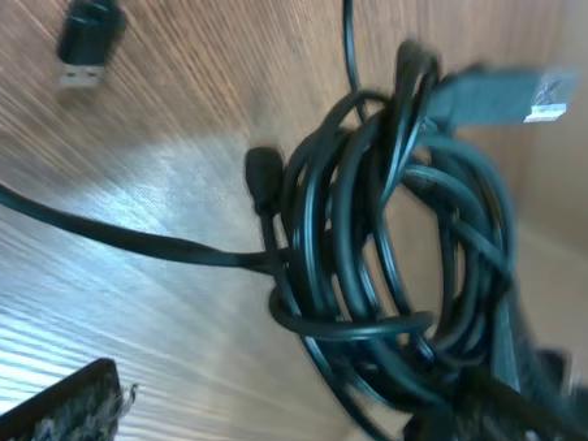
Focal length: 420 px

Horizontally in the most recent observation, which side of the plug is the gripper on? right
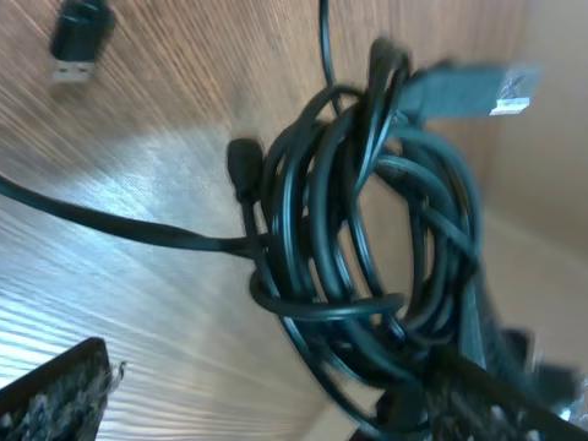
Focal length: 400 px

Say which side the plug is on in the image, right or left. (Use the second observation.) left
